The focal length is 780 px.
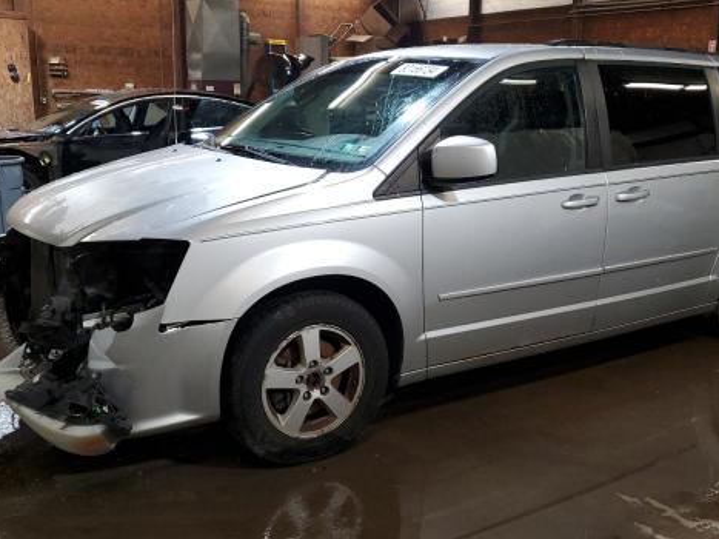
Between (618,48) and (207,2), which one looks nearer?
(618,48)

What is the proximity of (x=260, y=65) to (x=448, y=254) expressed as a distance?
1326 cm

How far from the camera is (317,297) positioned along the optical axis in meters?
3.03

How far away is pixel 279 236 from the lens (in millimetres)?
2922

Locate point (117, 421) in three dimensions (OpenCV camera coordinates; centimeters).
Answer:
(-85, 53, 280)

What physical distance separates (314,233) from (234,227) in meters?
0.31

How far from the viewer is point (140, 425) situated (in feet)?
9.32

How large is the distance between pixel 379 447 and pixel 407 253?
0.86 m

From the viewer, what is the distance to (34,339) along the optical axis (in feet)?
9.61

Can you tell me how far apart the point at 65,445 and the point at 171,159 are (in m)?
1.45

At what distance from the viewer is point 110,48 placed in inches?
556

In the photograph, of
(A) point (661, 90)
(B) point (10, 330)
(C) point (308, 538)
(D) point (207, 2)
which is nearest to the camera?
(C) point (308, 538)

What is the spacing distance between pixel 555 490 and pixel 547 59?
1986 millimetres

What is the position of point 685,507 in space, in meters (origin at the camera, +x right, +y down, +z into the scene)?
(1.22, 0.89, 2.83)

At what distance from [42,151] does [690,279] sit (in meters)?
6.84

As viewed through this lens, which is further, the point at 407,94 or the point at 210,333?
the point at 407,94

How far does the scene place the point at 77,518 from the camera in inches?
111

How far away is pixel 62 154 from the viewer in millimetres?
8558

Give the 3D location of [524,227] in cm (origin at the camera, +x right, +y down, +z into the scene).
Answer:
(75, -19, 347)

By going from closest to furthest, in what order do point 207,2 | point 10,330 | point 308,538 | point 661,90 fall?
point 308,538 < point 10,330 < point 661,90 < point 207,2

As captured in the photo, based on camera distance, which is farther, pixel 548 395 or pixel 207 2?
pixel 207 2

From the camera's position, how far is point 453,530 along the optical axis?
271cm

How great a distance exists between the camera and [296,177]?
3.14 metres
